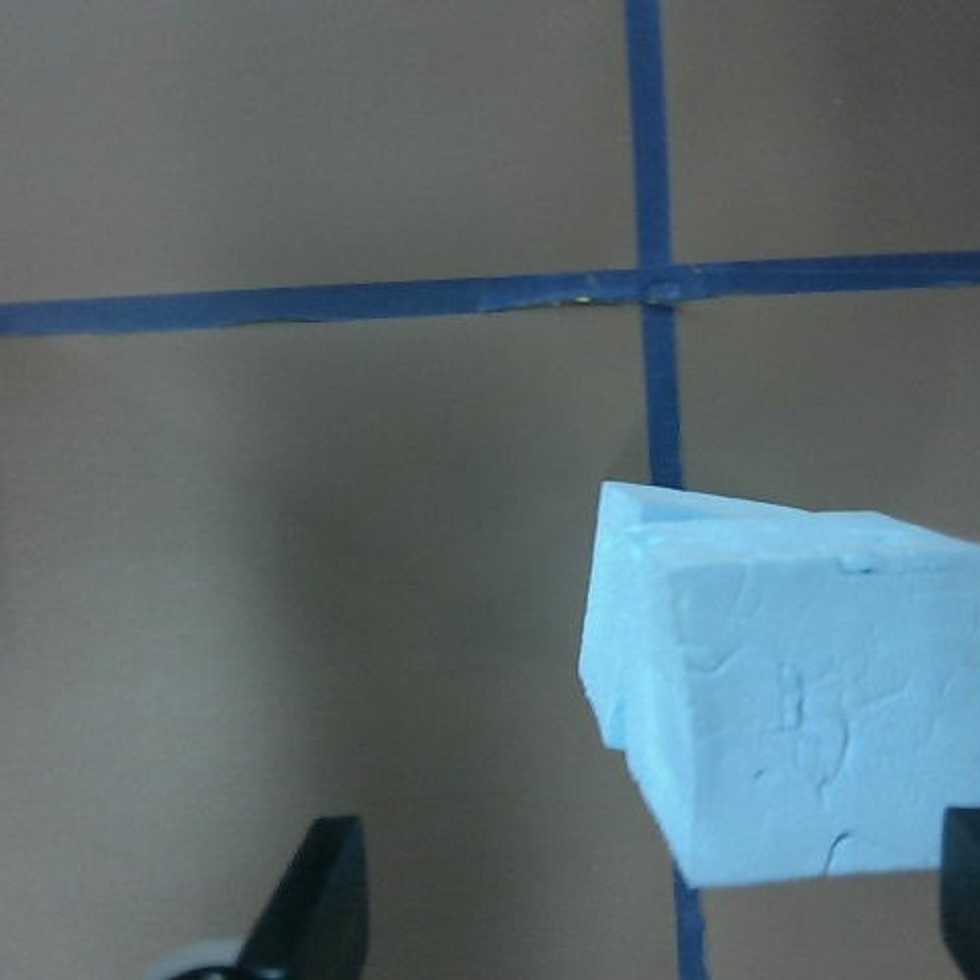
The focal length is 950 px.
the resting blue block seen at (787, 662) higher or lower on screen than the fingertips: Higher.
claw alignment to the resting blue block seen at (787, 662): 2.6 centimeters right and 2.6 centimeters up.
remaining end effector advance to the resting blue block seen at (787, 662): 1.4 centimeters.
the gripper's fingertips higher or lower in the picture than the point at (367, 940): Higher.
